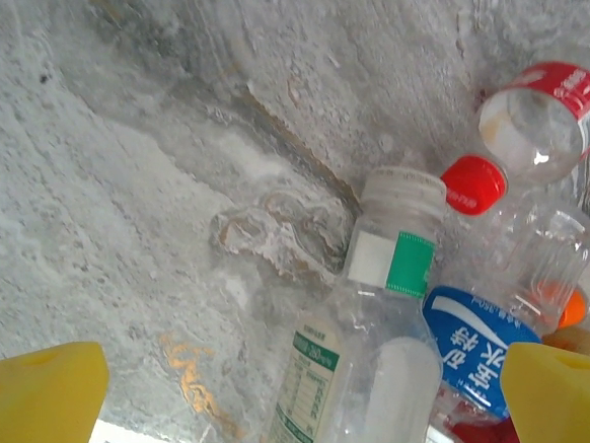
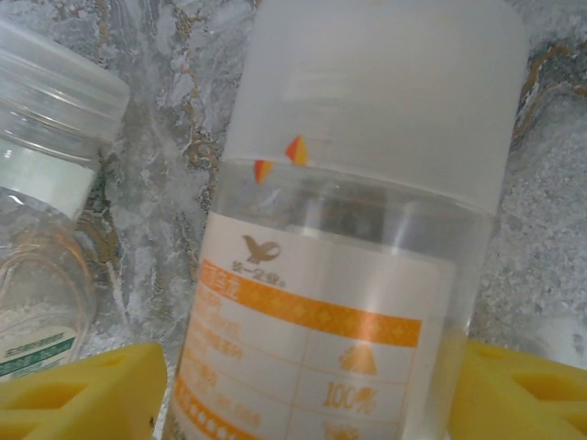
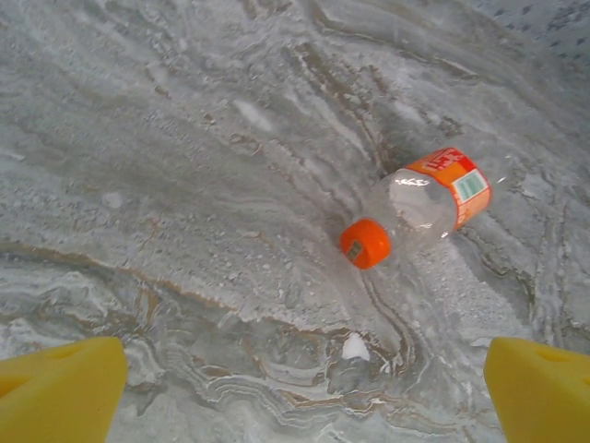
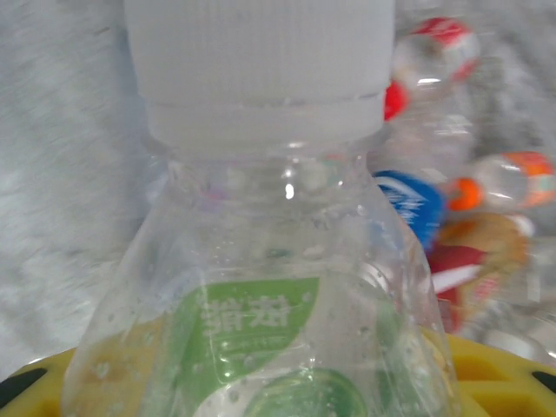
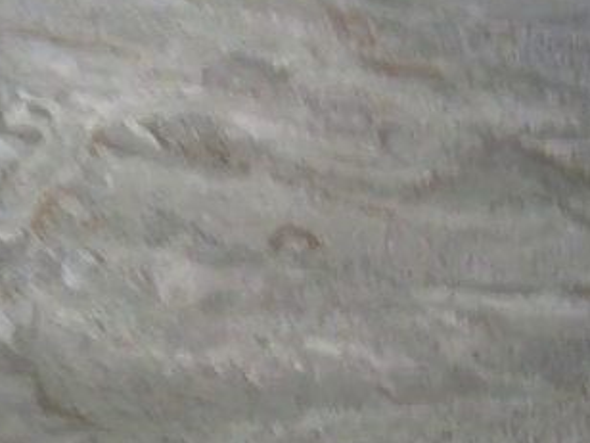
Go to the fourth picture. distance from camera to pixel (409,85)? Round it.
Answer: 28 cm from the camera.
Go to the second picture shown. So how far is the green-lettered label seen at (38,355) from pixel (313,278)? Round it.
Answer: Estimated: 9 cm.
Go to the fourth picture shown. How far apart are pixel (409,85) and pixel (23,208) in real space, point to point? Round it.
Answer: I'd say 29 cm.
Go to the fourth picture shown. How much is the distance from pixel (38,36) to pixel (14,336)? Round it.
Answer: roughly 17 cm
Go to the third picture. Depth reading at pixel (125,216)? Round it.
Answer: Its depth is about 21 cm.
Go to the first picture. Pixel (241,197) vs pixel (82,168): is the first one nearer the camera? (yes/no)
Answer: No.
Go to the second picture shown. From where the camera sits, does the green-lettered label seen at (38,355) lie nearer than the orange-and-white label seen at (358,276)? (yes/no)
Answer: No.
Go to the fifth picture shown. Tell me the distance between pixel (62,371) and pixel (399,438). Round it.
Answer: Around 9 cm, point to point.
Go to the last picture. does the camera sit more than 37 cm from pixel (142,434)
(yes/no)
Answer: No.
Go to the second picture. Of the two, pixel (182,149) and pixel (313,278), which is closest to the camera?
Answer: The nearer one is pixel (313,278).
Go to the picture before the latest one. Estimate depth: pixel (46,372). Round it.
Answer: Depth: 6 cm.
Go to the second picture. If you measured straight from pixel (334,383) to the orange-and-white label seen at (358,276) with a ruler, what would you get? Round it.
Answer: Approximately 2 cm.
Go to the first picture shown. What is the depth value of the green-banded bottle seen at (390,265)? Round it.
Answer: 18 cm or so.
